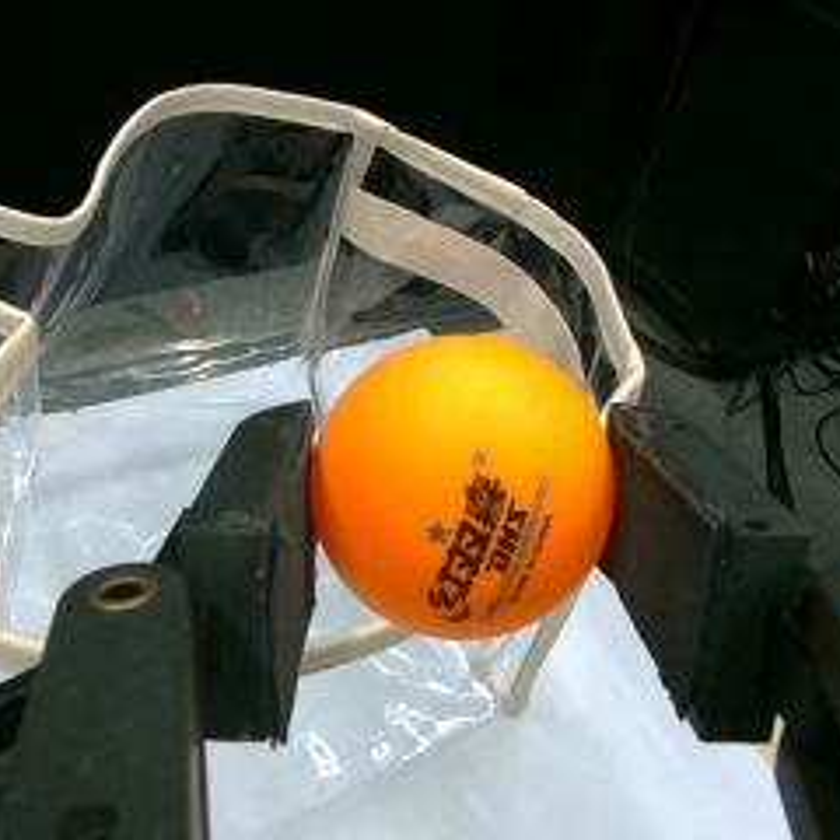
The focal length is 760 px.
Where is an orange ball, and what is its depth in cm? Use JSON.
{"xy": [463, 484], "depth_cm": 8.0}
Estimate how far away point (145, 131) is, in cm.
29.0
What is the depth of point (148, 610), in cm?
6.4
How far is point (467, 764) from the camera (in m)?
0.343
